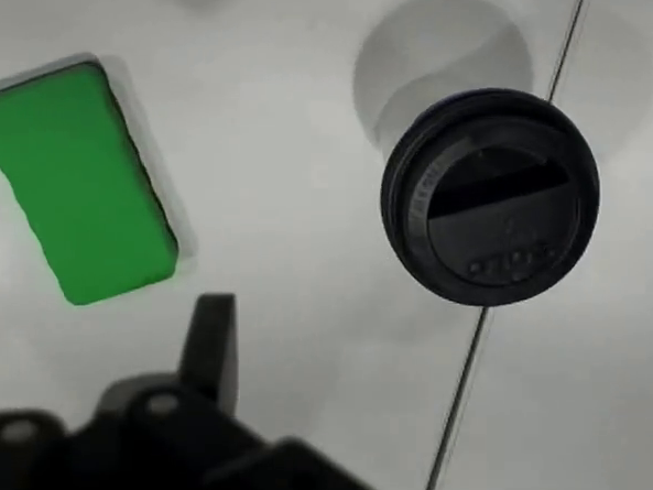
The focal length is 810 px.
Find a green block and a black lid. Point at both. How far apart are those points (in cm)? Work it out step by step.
Green block: pixel (51, 120), depth ≈ 34.5 cm
Black lid: pixel (491, 186), depth ≈ 27.9 cm
Difference across the image ≈ 17.5 cm
Depth difference = 34.5 - 27.9 = 6.6 cm
Straight-line distance = √(difference across the image² + depth difference²) = √(17.5² + 6.6²) = 18.7 cm
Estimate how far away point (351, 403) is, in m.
0.440
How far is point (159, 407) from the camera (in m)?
0.114
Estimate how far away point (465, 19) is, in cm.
36.3
